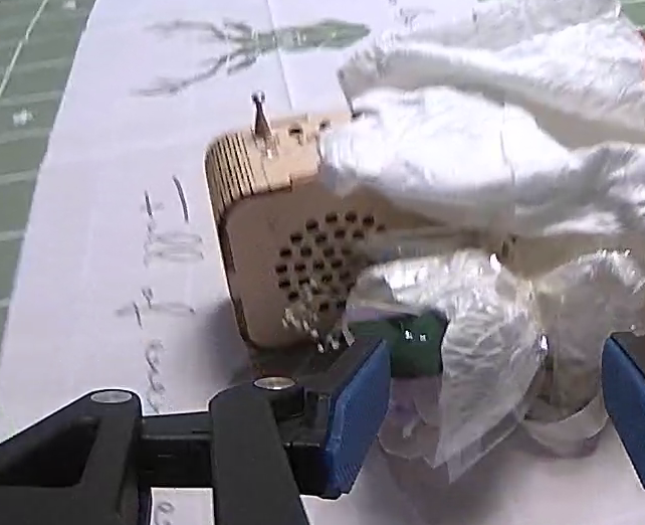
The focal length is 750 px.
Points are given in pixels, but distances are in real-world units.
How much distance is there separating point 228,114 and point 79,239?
12.1 cm

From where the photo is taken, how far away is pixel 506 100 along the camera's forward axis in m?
0.252

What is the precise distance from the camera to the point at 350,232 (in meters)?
0.246

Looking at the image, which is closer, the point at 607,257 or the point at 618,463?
the point at 607,257

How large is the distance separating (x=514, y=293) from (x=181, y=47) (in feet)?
1.159

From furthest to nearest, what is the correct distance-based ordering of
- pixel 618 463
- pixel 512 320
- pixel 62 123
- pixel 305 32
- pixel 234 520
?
pixel 305 32 → pixel 62 123 → pixel 618 463 → pixel 512 320 → pixel 234 520

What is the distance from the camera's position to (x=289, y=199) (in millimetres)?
233

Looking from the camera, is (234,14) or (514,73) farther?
(234,14)

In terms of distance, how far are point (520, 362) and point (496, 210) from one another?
4.8 cm

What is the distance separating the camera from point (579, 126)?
0.792ft

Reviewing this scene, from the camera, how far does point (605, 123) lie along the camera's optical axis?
235mm

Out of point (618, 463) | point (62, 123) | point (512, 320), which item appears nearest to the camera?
point (512, 320)

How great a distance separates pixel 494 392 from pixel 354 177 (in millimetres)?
72

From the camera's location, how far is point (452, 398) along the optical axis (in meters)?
0.187

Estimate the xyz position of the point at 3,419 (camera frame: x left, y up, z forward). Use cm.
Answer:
(11.9, -5.9, 25.6)

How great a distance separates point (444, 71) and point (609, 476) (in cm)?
15.1

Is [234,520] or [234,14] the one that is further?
[234,14]

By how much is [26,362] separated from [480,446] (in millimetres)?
175

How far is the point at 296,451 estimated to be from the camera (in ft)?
0.339

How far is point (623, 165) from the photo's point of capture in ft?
0.670

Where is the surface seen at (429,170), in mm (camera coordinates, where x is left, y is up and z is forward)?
(-31, 27, 215)

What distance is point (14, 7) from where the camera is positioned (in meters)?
0.570

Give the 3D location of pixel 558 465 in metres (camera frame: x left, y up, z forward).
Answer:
(-0.072, -0.066, 0.227)
